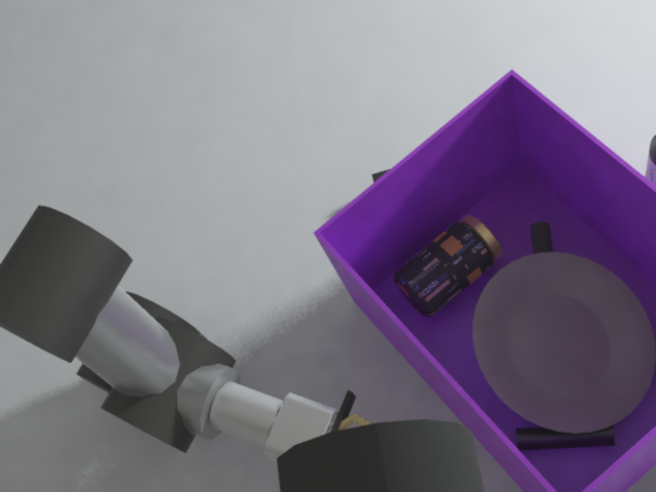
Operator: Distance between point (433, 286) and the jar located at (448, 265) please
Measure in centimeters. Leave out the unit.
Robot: 3.2
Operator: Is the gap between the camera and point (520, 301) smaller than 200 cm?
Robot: yes
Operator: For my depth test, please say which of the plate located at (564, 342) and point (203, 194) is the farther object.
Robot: point (203, 194)
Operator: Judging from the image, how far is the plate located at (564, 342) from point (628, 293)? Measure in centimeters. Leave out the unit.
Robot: 10.2
